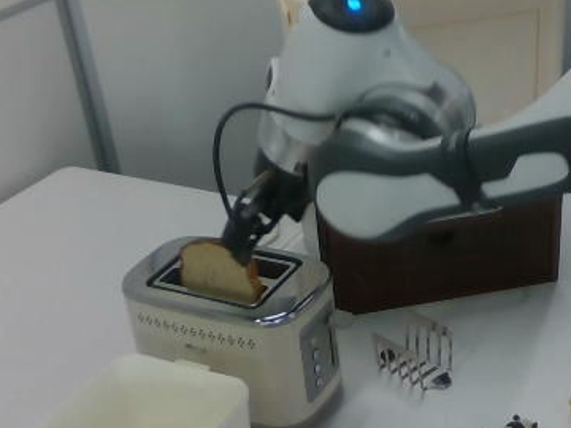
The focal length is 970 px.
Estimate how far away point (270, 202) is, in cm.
96.5
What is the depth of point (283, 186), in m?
0.939
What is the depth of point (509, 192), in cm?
71.4
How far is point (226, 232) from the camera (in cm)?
98.2
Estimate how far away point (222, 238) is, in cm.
99.0
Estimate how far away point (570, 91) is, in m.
0.676
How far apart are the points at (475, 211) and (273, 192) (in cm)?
27.3
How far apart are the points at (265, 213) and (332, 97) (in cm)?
19.1
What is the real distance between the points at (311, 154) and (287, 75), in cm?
8.4
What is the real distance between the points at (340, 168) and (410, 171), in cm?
5.9
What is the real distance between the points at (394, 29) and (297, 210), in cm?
33.4
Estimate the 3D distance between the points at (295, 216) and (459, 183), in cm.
39.7
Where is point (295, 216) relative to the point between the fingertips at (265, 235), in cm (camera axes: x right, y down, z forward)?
3.3, -2.3, 1.9
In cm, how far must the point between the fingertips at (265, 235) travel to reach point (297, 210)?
4.6
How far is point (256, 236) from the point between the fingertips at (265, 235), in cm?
7.5
